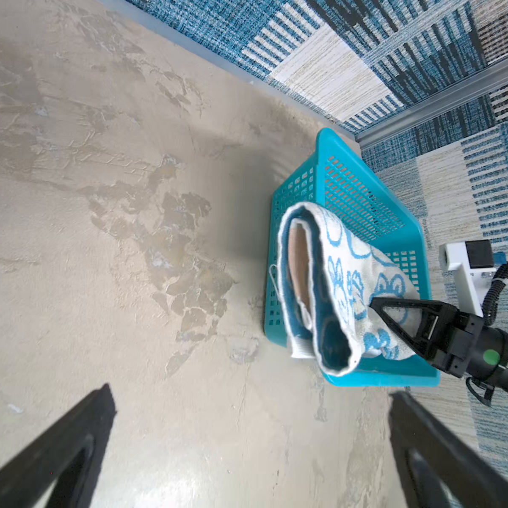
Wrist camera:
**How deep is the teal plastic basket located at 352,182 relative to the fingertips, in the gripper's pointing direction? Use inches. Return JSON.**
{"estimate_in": 13.7}

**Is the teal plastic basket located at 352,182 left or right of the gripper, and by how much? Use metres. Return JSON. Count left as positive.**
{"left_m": -0.154}

